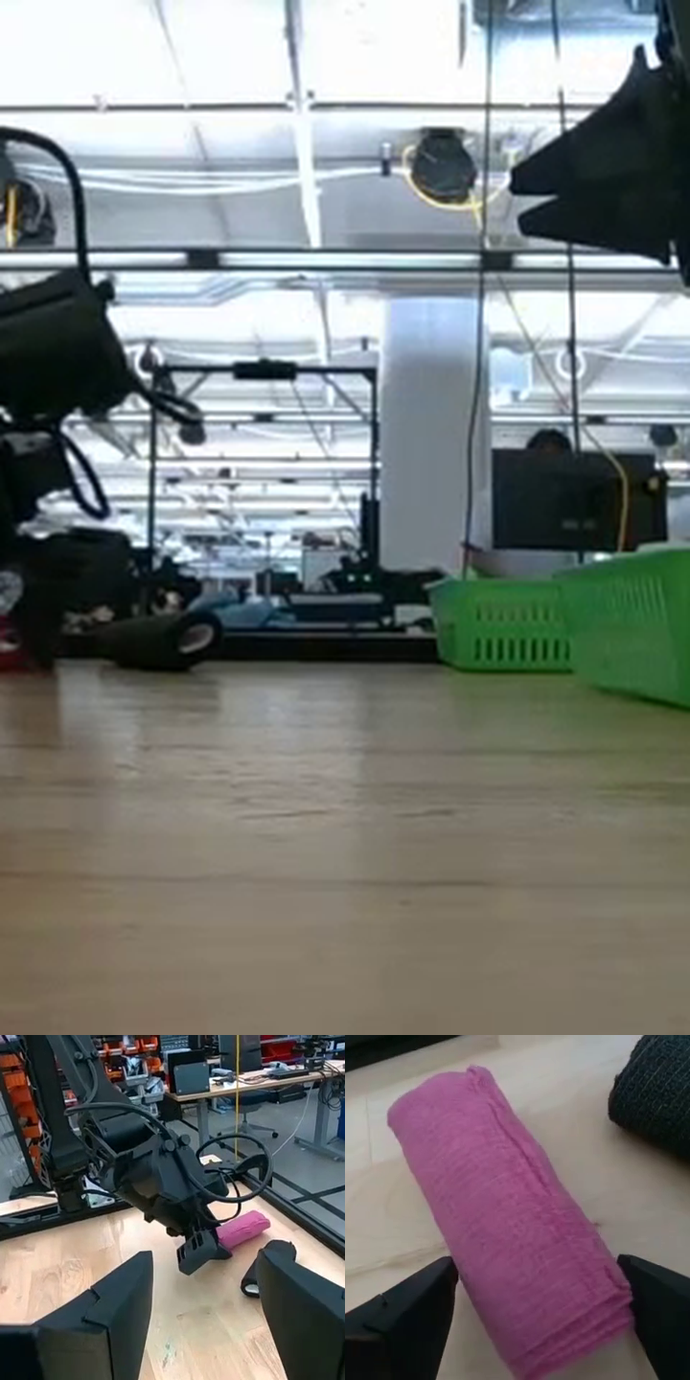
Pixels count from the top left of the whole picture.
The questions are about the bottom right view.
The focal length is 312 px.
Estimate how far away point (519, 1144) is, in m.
0.101
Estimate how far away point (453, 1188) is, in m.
0.100
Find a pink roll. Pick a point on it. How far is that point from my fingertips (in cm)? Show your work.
Where the fingertips would meet: at (539, 1265), depth ≈ 11.0 cm
Pink roll: at (508, 1217), depth ≈ 9.0 cm
Forward = object depth - fingertip depth = 9.0 - 11.0 = -2.0 cm
Right of the fingertips ≈ -1.1 cm
Down from the fingertips ≈ -1.7 cm
Distance = sqrt(forward^2 + right^2 + down^2) = sqrt((-2.0)^2 + (-1.1)^2 + (-1.7)^2) = 2.8 cm
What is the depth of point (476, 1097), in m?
0.111
